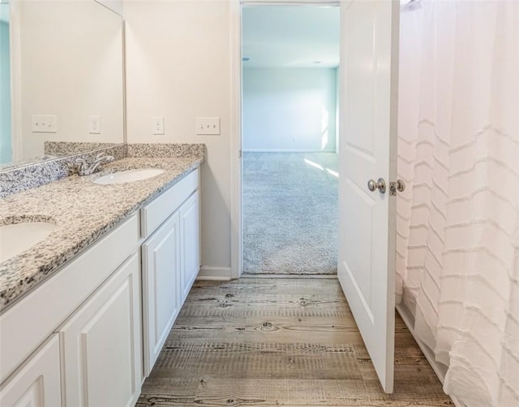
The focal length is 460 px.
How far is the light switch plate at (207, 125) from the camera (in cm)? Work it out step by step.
Endpoints: (195, 126), (220, 126)
Actual size ≈ 15.9 cm
Size in pixels = 220 − 195 = 25 px
Distance = focal length × actual size ÷ size in pixels = 460 × 15.9 ÷ 25 = 292.6 cm
